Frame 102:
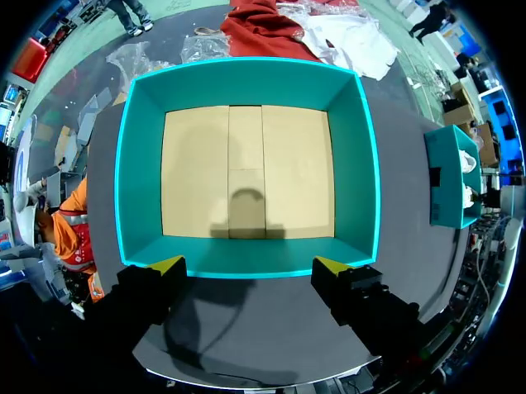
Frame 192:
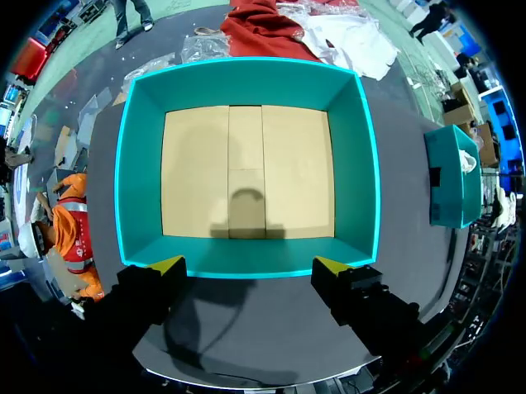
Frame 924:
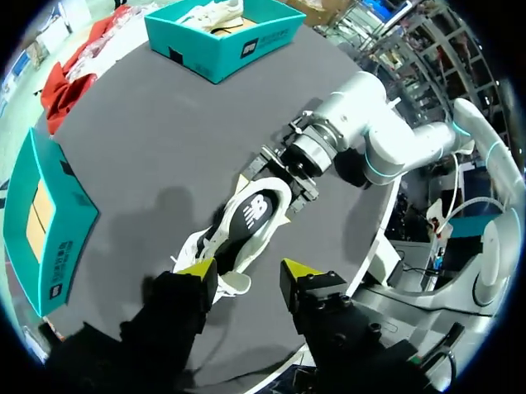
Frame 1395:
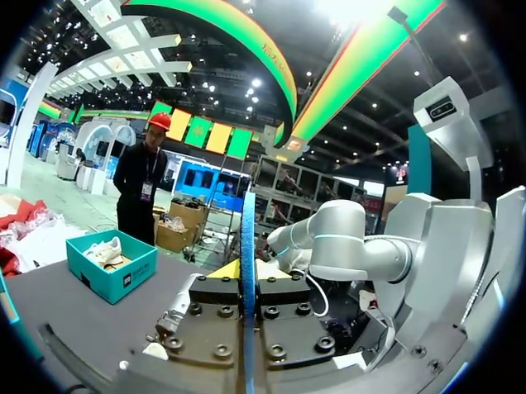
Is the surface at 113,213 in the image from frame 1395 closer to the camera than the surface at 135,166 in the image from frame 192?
no
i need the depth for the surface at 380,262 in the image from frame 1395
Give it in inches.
12.9 in
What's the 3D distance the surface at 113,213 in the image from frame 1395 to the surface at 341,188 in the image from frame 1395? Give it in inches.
192.8 in
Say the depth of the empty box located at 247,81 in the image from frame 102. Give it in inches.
9.7 in
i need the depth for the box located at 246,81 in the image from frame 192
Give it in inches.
9.7 in
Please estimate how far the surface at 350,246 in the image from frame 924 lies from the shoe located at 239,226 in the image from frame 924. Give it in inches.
12.1 in
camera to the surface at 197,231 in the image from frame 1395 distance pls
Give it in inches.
132.0 in
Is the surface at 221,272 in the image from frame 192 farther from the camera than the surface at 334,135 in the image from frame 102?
no
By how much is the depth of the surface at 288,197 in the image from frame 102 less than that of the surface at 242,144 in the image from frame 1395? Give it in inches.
253.2 in
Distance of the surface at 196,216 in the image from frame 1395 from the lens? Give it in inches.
120.4 in
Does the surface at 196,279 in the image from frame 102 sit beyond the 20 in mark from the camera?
no
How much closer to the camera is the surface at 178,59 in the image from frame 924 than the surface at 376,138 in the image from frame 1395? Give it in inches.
216.0 in
